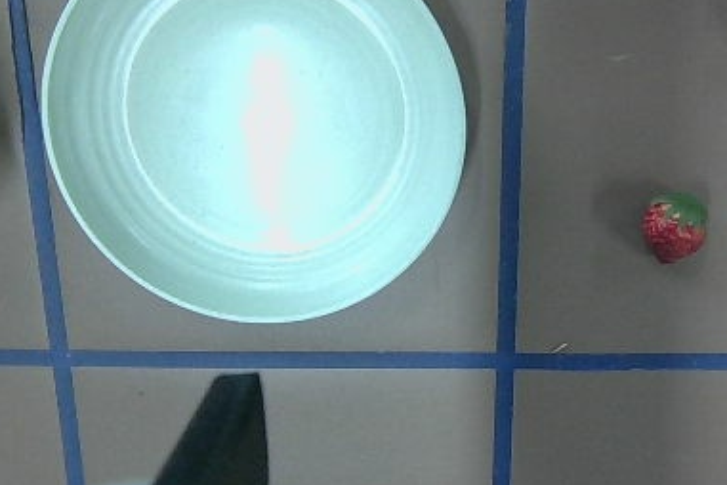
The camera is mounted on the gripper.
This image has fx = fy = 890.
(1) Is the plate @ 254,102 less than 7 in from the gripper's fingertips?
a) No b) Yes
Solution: a
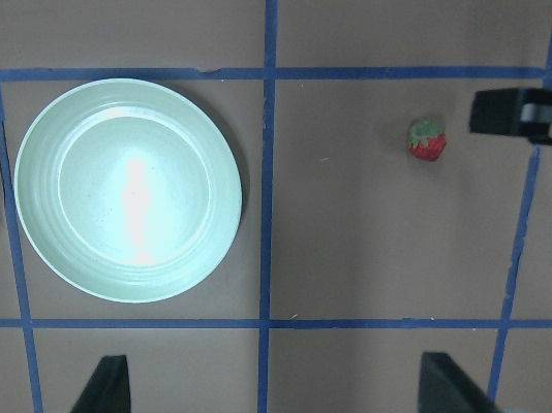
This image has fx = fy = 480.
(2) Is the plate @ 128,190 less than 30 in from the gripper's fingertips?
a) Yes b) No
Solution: a
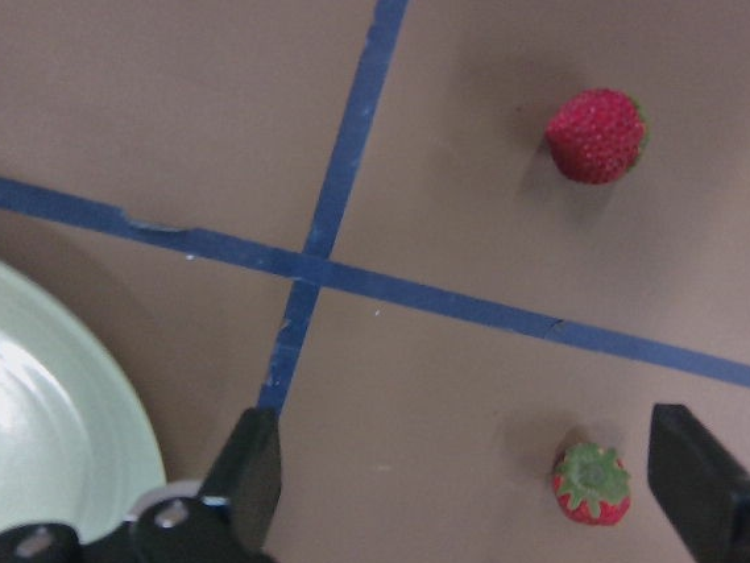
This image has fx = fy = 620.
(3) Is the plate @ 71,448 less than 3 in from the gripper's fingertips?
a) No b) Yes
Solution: a
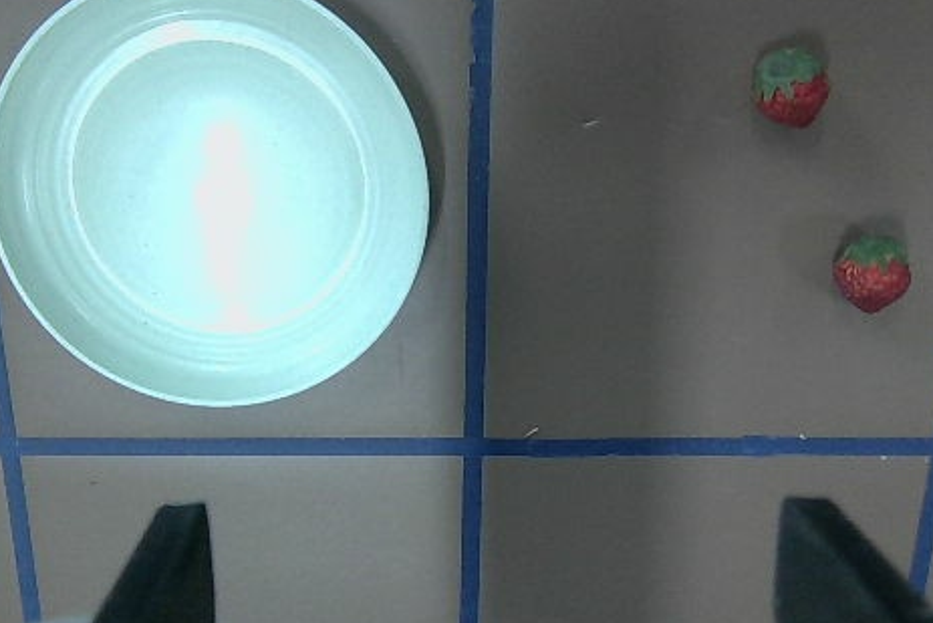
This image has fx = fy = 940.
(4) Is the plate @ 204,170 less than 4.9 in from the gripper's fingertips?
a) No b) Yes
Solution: a
